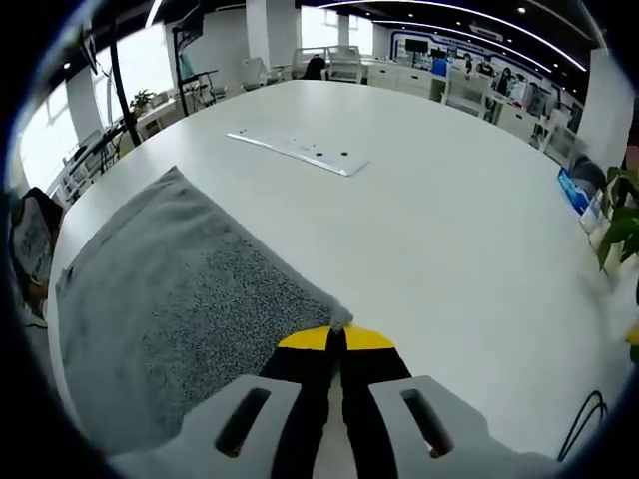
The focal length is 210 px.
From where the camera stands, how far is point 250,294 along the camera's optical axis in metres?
0.132

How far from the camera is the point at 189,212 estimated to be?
18.8cm

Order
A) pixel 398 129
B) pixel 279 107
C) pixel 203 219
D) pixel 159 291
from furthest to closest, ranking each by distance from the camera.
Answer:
pixel 279 107
pixel 398 129
pixel 203 219
pixel 159 291

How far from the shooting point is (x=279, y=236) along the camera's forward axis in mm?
179

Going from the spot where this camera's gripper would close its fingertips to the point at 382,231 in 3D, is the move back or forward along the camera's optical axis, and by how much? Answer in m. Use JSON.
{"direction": "forward", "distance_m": 0.053}

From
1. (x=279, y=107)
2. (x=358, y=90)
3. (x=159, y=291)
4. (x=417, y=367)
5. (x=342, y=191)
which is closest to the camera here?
(x=417, y=367)

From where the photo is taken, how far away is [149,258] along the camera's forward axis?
0.480 feet

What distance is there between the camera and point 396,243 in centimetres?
17.1

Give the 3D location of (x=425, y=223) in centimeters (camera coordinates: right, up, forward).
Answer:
(9.0, 1.0, 18.6)

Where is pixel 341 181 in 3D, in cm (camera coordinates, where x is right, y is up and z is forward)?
(1.3, 5.8, 23.0)

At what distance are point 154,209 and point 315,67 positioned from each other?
2.633 m

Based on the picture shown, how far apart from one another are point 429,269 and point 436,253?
0.019 meters

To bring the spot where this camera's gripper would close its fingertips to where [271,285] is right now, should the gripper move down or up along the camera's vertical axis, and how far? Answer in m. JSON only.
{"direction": "up", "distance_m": 0.020}

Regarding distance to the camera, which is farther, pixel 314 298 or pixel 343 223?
pixel 343 223

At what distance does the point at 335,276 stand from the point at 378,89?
0.766m

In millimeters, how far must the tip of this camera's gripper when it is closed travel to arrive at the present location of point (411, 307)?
46

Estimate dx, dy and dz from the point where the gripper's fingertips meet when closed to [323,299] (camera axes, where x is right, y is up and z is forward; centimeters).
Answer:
(-1.6, 1.3, 0.3)

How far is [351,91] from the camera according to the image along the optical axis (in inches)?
23.07

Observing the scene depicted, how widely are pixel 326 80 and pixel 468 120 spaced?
2.216 meters

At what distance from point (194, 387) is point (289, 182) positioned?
0.713ft

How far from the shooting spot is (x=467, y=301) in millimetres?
132

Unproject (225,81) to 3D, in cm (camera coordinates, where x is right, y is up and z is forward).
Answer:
(-217.1, 314.3, 310.7)

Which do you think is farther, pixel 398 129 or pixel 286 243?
pixel 398 129

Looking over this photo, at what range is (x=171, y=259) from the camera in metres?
0.148

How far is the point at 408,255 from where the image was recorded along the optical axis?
16.3cm

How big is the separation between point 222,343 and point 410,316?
126 millimetres
